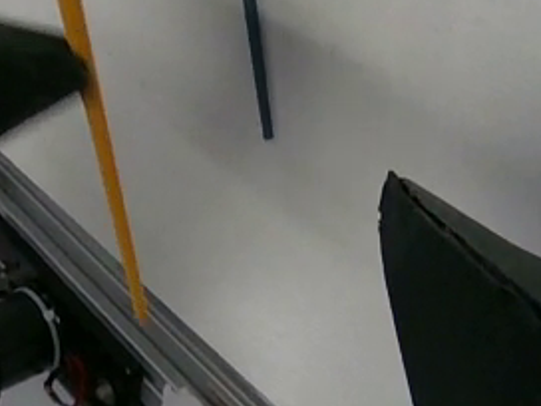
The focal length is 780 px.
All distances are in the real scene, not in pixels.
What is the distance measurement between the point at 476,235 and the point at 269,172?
26.8 cm

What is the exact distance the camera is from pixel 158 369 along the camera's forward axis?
1.676 ft

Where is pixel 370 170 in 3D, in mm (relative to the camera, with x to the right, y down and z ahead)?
(42, -15, 336)

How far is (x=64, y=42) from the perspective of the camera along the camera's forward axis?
8.47 inches

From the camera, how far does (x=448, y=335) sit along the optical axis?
117 mm

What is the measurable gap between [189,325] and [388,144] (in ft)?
0.655

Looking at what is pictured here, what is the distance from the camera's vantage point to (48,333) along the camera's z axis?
571 millimetres

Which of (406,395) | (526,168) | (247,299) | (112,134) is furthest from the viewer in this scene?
(112,134)

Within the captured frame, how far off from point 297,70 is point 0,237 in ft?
1.217

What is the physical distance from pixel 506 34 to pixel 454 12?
2.1 cm

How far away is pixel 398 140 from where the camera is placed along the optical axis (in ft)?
1.054

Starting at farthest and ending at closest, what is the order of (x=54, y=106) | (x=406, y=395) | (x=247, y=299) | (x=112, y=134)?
(x=112, y=134) > (x=247, y=299) > (x=406, y=395) > (x=54, y=106)

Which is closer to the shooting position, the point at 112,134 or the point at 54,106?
the point at 54,106

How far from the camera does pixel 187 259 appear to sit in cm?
45.3

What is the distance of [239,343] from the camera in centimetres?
44.1

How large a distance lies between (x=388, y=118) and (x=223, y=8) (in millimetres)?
105

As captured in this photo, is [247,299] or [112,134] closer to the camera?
[247,299]

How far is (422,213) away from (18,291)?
50.4 cm

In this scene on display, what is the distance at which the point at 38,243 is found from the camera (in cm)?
58.1

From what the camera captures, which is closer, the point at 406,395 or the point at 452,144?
the point at 452,144

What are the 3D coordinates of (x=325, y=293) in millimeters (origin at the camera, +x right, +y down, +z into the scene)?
(25, 42, 380)

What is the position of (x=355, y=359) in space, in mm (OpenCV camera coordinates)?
(38, 71, 378)

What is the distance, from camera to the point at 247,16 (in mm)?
357
